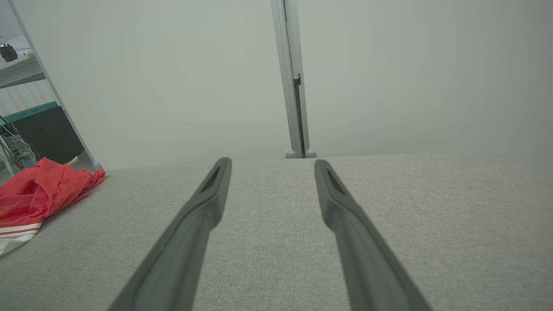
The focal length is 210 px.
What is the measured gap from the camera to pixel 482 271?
0.19m

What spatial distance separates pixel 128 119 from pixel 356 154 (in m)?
0.89

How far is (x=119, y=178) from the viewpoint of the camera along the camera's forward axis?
50.9cm

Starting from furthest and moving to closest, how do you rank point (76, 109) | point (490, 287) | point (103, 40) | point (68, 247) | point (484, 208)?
point (76, 109), point (103, 40), point (68, 247), point (484, 208), point (490, 287)

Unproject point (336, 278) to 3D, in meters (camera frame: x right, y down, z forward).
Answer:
(0.061, 0.125, 0.206)

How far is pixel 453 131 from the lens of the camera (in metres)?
0.61

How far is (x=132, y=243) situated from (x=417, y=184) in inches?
16.71

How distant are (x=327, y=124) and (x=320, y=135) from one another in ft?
0.15

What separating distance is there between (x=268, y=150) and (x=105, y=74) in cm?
68.1

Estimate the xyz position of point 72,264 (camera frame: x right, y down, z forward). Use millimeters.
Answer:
(-276, 152, 271)

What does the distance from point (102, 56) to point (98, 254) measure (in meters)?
0.78

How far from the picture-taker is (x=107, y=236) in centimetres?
30.9

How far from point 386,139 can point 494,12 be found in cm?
39.4

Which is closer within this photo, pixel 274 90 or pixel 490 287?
pixel 490 287

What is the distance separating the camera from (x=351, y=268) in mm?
66

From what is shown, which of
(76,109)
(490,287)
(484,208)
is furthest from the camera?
(76,109)

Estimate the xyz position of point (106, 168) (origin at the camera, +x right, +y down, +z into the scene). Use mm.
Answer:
(-828, 77, 1012)

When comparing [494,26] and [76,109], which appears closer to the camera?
[494,26]

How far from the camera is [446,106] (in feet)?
1.92

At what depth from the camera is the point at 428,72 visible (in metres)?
0.56

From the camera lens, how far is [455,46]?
51.8cm

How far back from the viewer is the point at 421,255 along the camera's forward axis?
21.4cm

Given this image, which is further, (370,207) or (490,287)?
(370,207)
